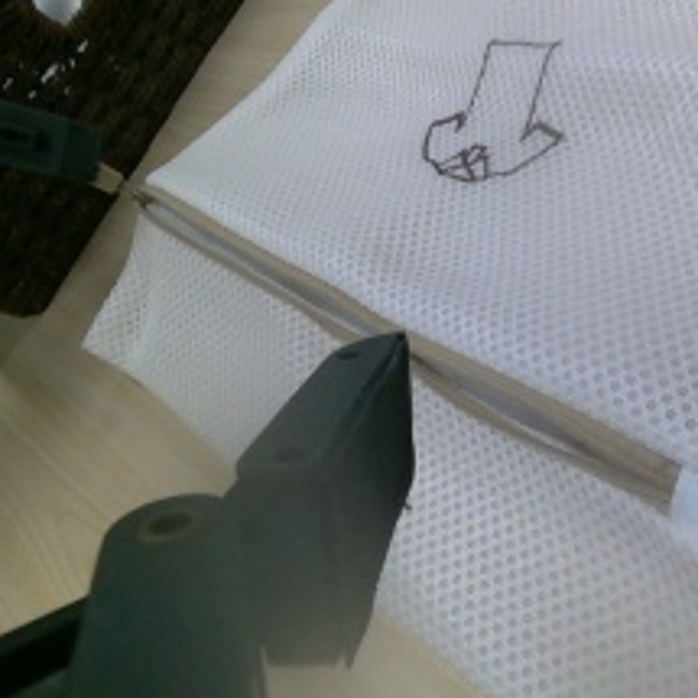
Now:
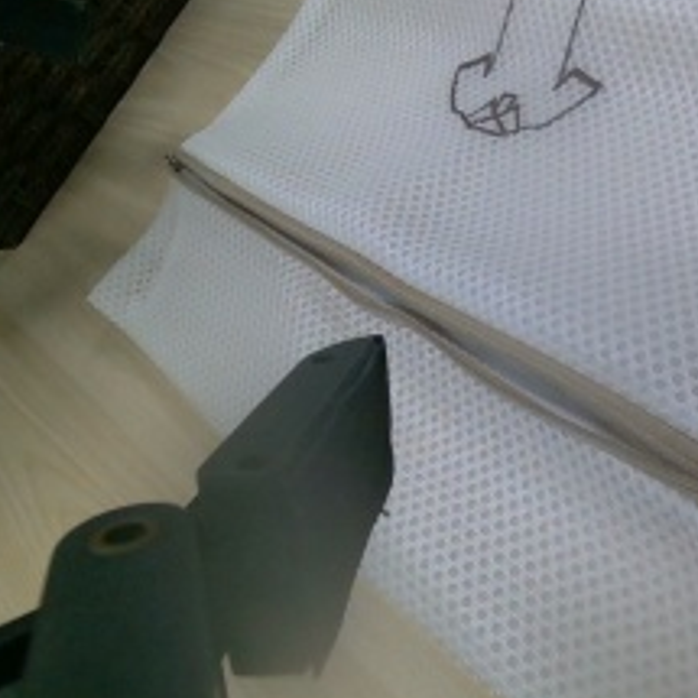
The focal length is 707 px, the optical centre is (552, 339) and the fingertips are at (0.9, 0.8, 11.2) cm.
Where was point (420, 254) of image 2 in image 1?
[396, 290]
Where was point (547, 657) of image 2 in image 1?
[528, 657]
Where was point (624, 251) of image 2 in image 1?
[584, 282]
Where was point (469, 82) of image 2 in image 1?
[441, 136]
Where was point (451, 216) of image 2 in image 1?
[424, 255]
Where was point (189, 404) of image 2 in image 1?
[197, 436]
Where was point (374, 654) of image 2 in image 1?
[377, 671]
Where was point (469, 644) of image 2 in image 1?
[459, 650]
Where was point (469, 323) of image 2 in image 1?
[442, 352]
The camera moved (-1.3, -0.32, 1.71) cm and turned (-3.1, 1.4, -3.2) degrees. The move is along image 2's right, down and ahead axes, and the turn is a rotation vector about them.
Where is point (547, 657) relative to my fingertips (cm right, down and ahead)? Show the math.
Match in image 1: (528, 657)
Lens distortion: small
Without the rotation = (528, 657) rotated by (3.1, -1.4, 3.2) degrees = (495, 610)
Shift in x = 495 − 547 = -52 px
Pixels from centre = 495 − 552 = -57 px
Depth = (focal length × move right − pixels from centre × move ahead) ÷ shift = (707 × (-1.3) − (-57) × 1.71) ÷ (-52) = (-919.1 − (-97.47)) ÷ (-52) = -821.63 ÷ (-52) = 15.8 cm
Right of the camera = (x − centre x) × depth ÷ focal length = (547 − 552) × 15.8 ÷ 707 = -0.1 cm
Down from the camera = (y − centre y) × depth ÷ focal length = (657 − 339) × 15.8 ÷ 707 = 7.1 cm
Offset = (right, down, depth) − fingertips = (-0.1, 7.1, 15.8) − (0.9, 0.8, 11.2) = (-1.0, 6.3, 4.6) cm
Would closing now pinch that exact spot? no
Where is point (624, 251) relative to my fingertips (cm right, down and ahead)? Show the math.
Match in image 1: (584, 282)
Lens distortion: small
Without the rotation = (584, 282) rotated by (3.1, -1.4, 3.2) degrees = (571, 245)
Shift in x = 571 − 624 = -53 px
Pixels from centre = 571 − 552 = 19 px
Depth = (focal length × move right − pixels from centre × move ahead) ÷ shift = (707 × (-1.3) − 19 × 1.71) ÷ (-53) = (-919.1 − 32.49) ÷ (-53) = -951.59 ÷ (-53) = 18.0 cm
Right of the camera = (x − centre x) × depth ÷ focal length = (624 − 552) × 18.0 ÷ 707 = 1.8 cm
Down from the camera = (y − centre y) × depth ÷ focal length = (251 − 339) × 18.0 ÷ 707 = -2.2 cm
Offset = (right, down, depth) − fingertips = (1.8, -2.2, 18.0) − (0.9, 0.8, 11.2) = (0.9, -3.0, 6.8) cm
Would closing now pinch that exact spot? no
